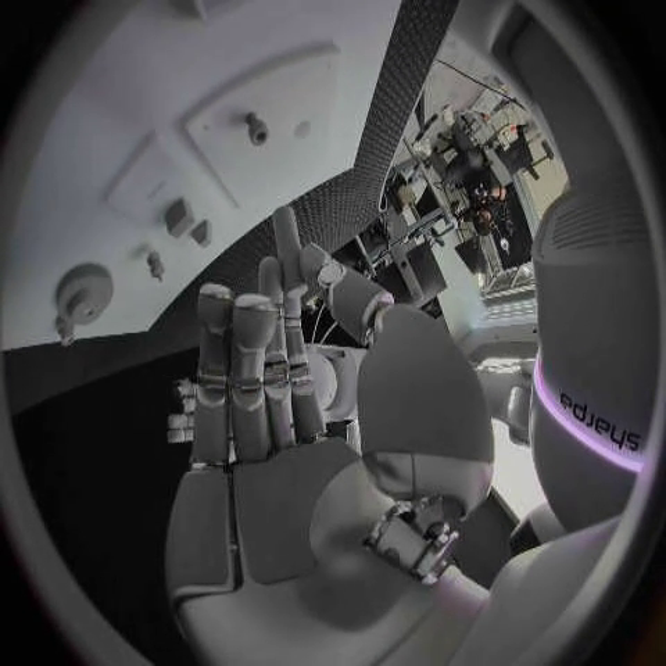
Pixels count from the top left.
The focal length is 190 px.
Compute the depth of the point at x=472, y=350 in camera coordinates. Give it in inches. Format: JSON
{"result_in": 99.2}
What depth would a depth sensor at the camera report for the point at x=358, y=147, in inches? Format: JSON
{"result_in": 7.9}
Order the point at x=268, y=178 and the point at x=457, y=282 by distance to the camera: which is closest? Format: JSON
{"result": "point at x=268, y=178"}
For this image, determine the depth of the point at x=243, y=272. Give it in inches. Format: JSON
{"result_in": 12.8}
